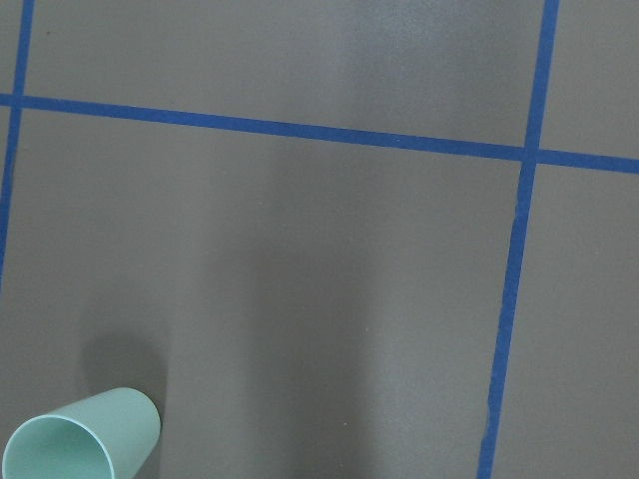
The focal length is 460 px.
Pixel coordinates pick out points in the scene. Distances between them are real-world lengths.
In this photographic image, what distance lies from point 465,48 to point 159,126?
236mm

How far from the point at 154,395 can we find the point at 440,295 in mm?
234

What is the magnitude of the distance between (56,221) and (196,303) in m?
0.134

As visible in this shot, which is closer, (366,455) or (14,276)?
(366,455)

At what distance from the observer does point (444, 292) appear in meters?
0.332

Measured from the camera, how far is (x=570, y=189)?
1.052ft

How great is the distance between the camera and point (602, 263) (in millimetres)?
319

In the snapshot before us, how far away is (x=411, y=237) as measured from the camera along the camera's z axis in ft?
1.099

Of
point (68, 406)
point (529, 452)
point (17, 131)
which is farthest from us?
point (17, 131)

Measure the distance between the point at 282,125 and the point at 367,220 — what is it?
0.096 meters

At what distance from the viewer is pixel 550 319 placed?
32.3 centimetres

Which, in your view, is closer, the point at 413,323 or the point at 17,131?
the point at 413,323

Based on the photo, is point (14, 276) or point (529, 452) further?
point (14, 276)

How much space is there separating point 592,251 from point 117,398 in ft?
1.158

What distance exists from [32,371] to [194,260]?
0.166 metres

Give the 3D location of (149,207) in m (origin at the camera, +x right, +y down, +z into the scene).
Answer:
(-0.133, -0.024, 0.360)

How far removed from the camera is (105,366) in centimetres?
36.7

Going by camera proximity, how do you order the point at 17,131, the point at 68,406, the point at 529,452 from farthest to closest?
the point at 17,131 → the point at 529,452 → the point at 68,406

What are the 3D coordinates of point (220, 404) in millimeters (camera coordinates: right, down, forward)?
(-77, 129, 355)

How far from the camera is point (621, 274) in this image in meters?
0.317

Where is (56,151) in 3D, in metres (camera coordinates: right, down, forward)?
(-0.212, -0.070, 0.370)

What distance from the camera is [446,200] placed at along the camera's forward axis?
0.331 metres

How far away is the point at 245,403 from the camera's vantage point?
13.87 inches
